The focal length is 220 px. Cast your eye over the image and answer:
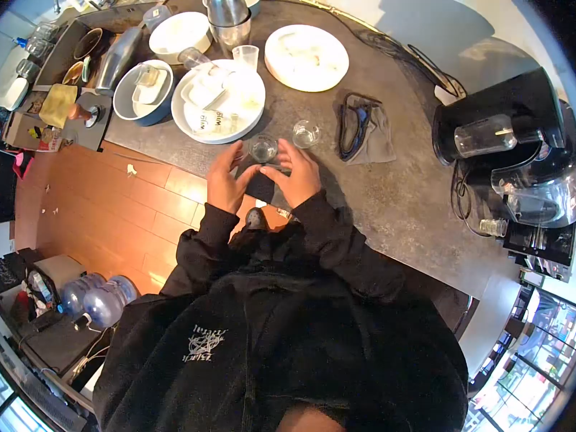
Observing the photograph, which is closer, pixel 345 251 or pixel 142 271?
pixel 345 251

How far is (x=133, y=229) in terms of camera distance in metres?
1.124

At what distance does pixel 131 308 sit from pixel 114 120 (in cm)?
43.3

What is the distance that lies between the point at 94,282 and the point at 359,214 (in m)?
1.612

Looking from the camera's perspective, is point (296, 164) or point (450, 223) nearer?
point (296, 164)

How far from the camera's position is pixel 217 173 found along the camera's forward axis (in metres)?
0.332

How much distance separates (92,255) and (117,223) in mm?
391

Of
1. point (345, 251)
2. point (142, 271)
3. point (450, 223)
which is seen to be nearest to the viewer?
point (345, 251)

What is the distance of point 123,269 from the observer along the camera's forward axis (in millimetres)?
1167

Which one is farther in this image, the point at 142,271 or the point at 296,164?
the point at 142,271

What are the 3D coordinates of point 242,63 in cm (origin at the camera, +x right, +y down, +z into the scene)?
(-8.0, -29.7, 34.9)

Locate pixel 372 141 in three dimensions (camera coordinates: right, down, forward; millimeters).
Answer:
(188, -164, 443)

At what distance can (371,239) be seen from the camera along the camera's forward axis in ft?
1.574

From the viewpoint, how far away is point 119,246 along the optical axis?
1.108m

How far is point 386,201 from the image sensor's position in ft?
1.562

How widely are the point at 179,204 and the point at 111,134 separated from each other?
92.4cm

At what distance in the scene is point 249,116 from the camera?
39.6 cm

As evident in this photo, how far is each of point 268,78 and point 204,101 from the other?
0.150 m

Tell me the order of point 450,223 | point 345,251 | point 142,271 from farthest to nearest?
1. point 142,271
2. point 450,223
3. point 345,251

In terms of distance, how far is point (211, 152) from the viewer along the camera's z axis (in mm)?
418

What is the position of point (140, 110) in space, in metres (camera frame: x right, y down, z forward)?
(-0.321, -0.243, 0.370)

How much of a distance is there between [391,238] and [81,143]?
0.838 meters

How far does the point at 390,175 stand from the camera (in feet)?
1.547
